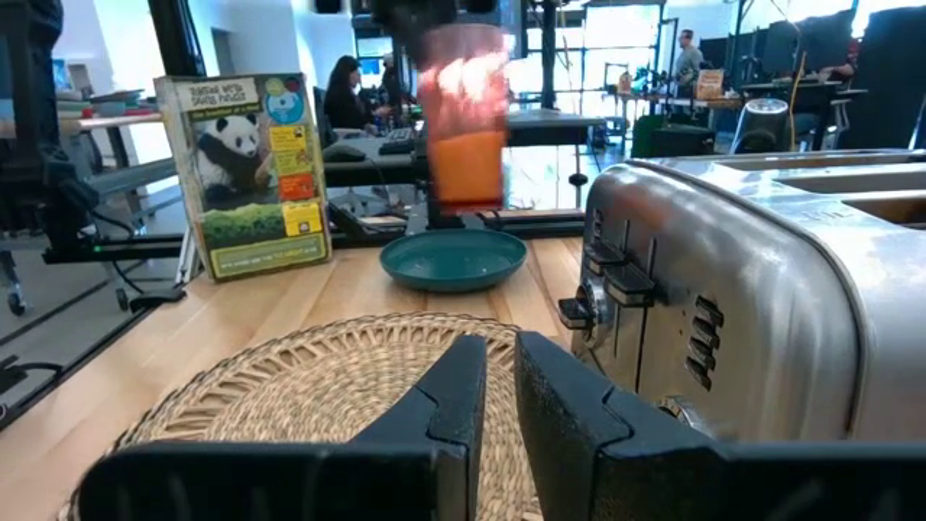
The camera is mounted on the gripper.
**Question:** To avoid crossing, the arm entering from the image's right edge should take which object, the panda-cover book or the chrome toaster?
A: the chrome toaster
B: the panda-cover book
**Answer:** A

**Question:** If the wrist camera were aimed at the chrome toaster, which way should it pan to aim at the panda-cover book, left or right?
A: left
B: right
**Answer:** A

**Question:** In a re-render with exponential distance fog, which would show weaker contrast, the panda-cover book or the chrome toaster?
A: the chrome toaster
B: the panda-cover book
**Answer:** B

**Question:** Suppose the lens is sharp at the distance of the panda-cover book. Is the chrome toaster blurry from being behind the focus or in front of the focus?
A: in front of the focus
B: behind the focus
**Answer:** A

